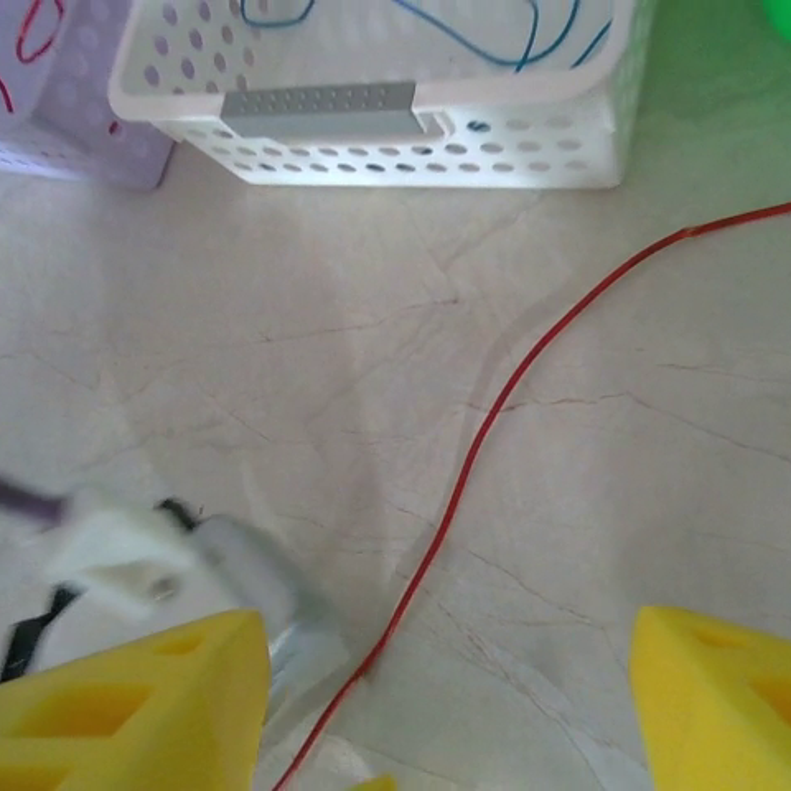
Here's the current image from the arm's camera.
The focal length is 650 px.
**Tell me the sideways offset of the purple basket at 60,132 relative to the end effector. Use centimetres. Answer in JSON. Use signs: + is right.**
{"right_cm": -18.0}

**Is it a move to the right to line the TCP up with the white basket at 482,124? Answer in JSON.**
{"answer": true}

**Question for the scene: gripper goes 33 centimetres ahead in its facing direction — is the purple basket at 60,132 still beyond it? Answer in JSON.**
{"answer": false}

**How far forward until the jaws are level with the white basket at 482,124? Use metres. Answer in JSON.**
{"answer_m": 0.178}

